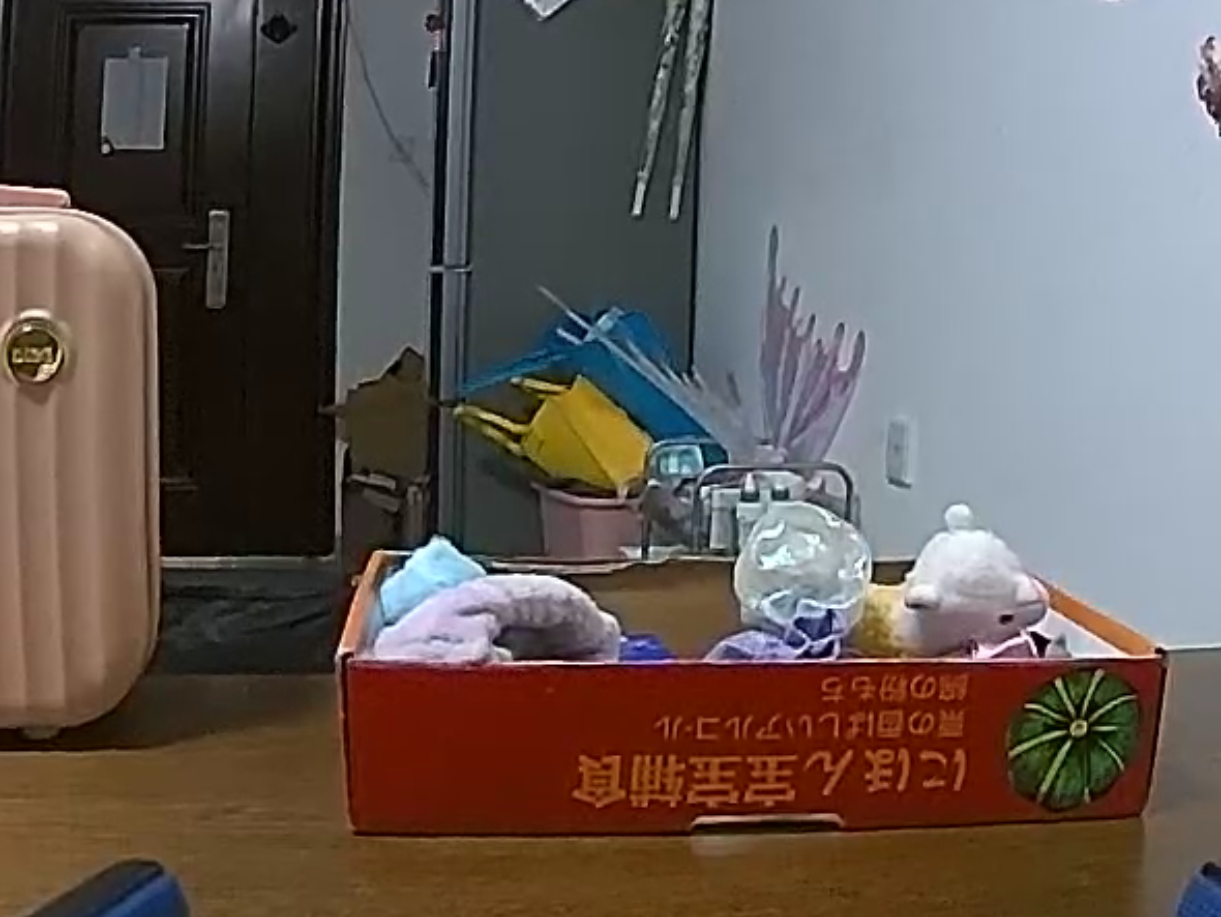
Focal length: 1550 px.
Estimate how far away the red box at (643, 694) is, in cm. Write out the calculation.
True size ≈ 32.4 cm
Opposite edges: (342, 694), (1162, 694)
Apparent size = 1162 - 342 = 820 px
Distance = focal length × true size / apparent size = 1550 × 32.4 / 820 = 61.2 cm
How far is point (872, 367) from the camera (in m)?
2.319
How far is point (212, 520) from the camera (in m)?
4.898
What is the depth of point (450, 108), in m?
3.208
